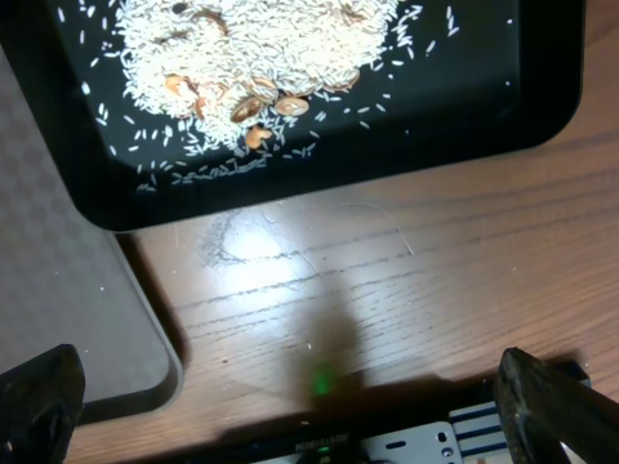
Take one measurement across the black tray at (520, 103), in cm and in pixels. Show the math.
True size: about 27.9 cm
Opposite edges: (34, 116), (571, 116)
Size in the image = 571 - 34 = 537 px
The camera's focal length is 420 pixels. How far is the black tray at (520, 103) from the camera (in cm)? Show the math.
Depth = focal length * true size / size in the image = 420 * 27.9 / 537 = 21.8 cm
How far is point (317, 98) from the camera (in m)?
0.242
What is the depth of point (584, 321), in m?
0.304
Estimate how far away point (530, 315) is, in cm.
30.4
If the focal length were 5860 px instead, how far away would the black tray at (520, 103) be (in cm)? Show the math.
Depth = focal length * true size / size in the image = 5860 * 27.9 / 537 = 304.5 cm
